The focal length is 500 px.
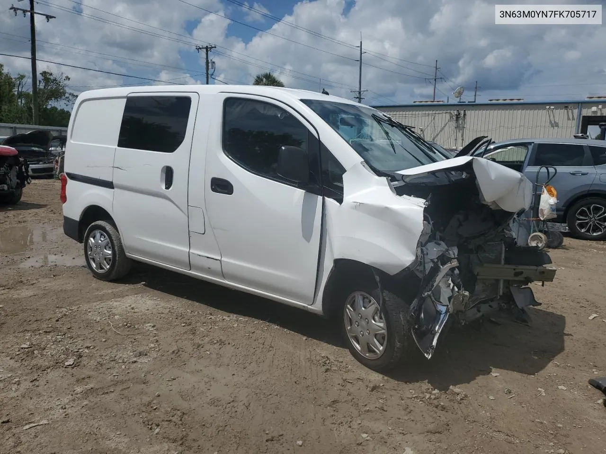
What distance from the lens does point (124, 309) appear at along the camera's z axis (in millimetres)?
4898

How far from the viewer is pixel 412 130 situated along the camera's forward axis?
16.7ft

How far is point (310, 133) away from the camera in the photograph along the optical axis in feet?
12.7

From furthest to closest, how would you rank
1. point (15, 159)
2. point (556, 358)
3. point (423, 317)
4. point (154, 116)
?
point (15, 159) → point (154, 116) → point (556, 358) → point (423, 317)

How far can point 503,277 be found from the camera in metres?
3.72

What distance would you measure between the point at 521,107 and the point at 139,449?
2456cm

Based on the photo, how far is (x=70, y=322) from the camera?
14.9 ft

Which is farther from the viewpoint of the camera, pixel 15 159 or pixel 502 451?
pixel 15 159

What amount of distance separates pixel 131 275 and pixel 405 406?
387 cm

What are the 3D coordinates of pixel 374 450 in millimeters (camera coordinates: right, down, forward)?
(405, 1262, 2820)

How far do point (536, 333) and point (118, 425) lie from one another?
141 inches

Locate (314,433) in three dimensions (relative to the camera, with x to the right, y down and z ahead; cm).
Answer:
(7, 123, 296)

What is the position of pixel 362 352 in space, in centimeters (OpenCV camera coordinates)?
(45, 94, 373)

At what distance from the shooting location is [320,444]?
2.87 meters

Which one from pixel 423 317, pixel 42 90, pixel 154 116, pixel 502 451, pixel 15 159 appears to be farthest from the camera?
pixel 42 90

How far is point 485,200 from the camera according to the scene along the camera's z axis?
11.3ft

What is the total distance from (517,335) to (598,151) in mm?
6057

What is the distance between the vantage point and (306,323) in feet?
15.2

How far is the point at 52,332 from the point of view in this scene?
431cm

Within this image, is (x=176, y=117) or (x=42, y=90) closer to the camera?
(x=176, y=117)

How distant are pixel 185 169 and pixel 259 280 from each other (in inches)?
49.4

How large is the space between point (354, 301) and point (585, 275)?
14.7 feet

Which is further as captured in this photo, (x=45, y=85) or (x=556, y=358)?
(x=45, y=85)
